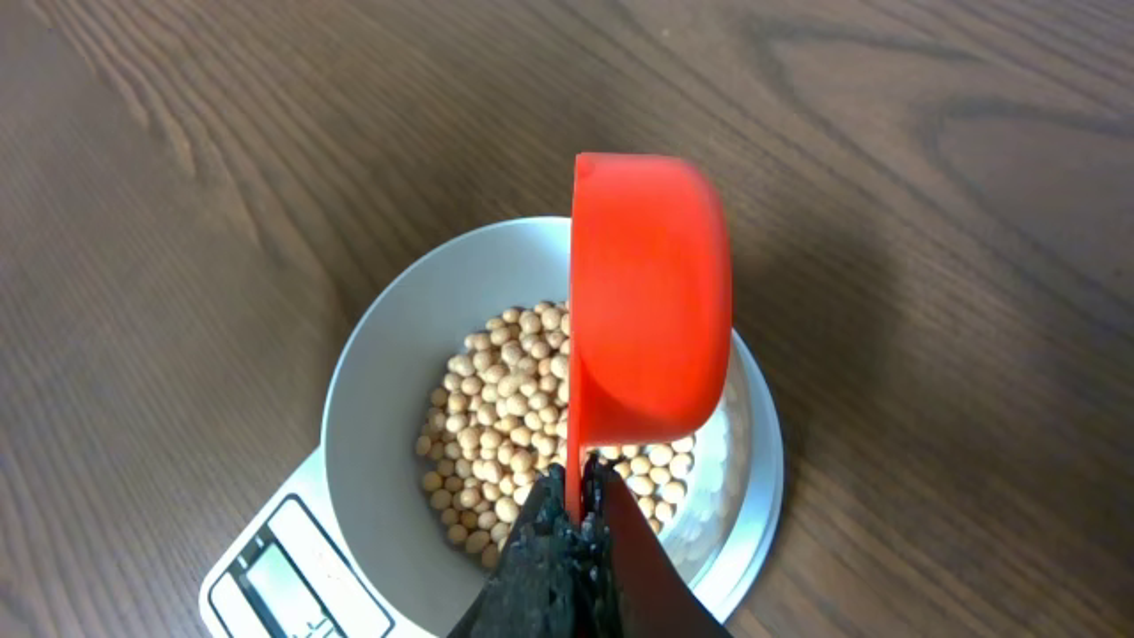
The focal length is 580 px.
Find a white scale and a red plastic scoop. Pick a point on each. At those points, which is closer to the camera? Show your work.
White scale: pixel (286, 587), depth ≈ 21.8 cm
Red plastic scoop: pixel (651, 272), depth ≈ 9.5 cm
Compare the depths: 9.5 < 21.8
Closer to the camera: red plastic scoop
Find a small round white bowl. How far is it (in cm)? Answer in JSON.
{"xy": [498, 268], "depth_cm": 19.0}
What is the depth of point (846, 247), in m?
0.241
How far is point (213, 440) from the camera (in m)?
0.267
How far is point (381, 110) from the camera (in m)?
0.318
